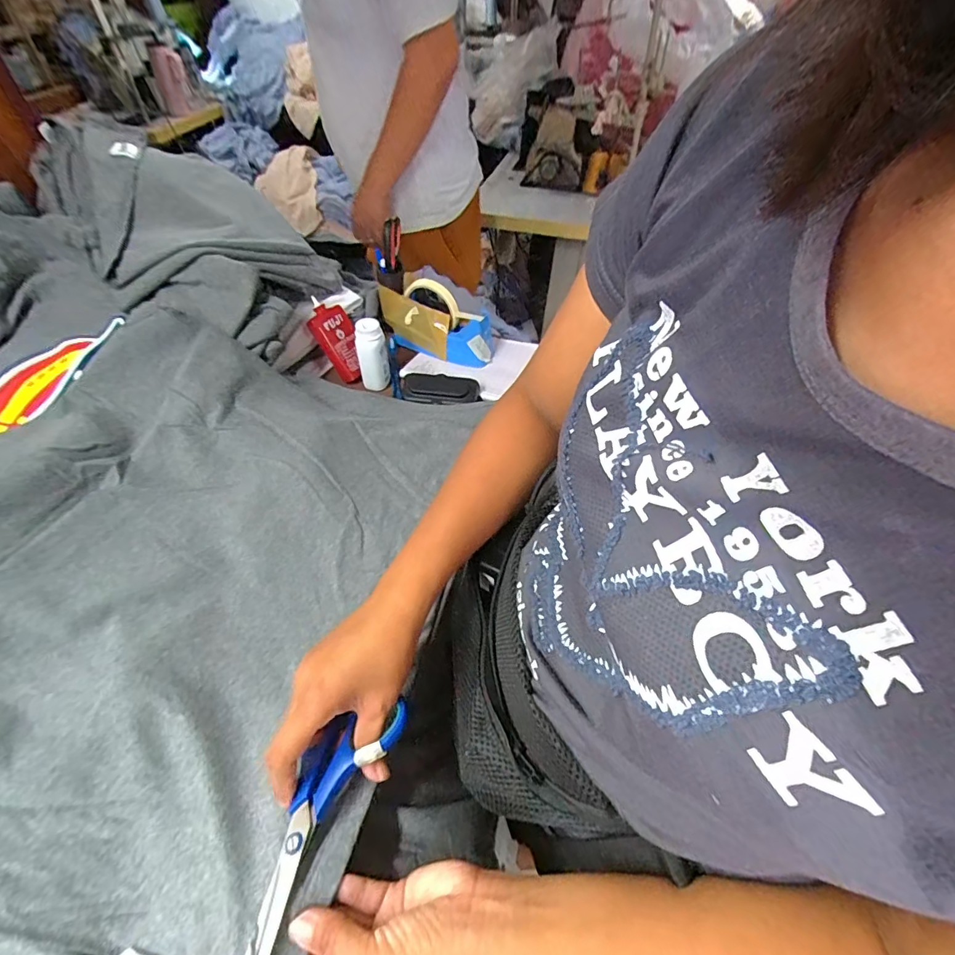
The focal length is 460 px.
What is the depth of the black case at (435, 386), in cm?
65.6
